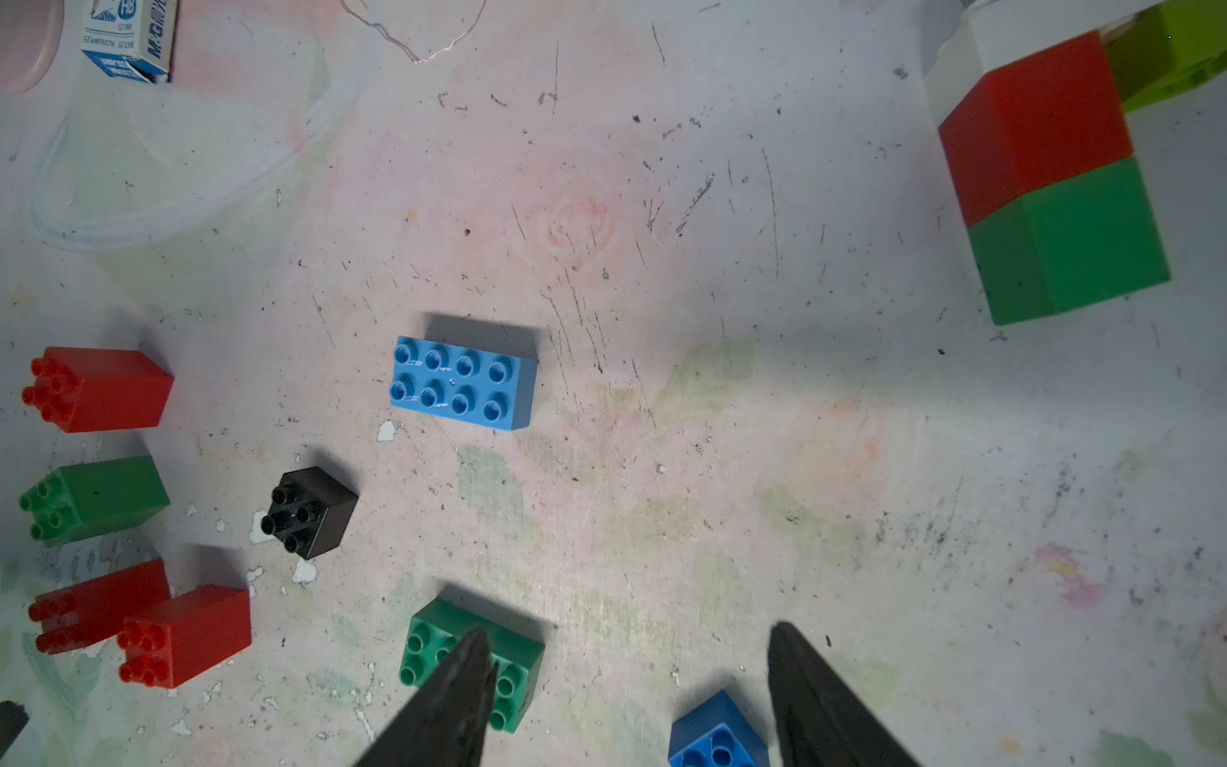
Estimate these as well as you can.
Prompt: Length of the straight line joining the long green brick near (x=441, y=621) and the blue square brick near (x=449, y=381)?
Response: The long green brick near (x=441, y=621) and the blue square brick near (x=449, y=381) are 11.0 cm apart.

Prompt: depth of the blue square brick near (x=449, y=381)
Response: The blue square brick near (x=449, y=381) has a depth from the camera of 20.3 cm.

Prompt: What would a ruler say the blue square brick near (x=449, y=381) is, lengthwise?
Response: The real-world length of the blue square brick near (x=449, y=381) comes to approximately 6.9 cm.

